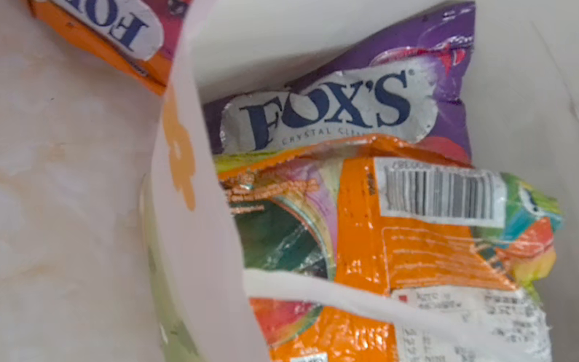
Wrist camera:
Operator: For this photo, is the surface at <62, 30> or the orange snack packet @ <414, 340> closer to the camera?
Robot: orange snack packet @ <414, 340>
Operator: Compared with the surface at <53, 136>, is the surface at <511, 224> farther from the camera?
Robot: no
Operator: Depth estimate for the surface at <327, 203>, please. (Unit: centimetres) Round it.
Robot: 15
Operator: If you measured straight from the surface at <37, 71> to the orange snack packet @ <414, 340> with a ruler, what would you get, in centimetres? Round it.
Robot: 30
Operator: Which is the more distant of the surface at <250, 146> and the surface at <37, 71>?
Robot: surface at <37, 71>
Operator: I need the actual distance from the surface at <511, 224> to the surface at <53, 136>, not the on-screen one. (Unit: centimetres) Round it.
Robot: 28
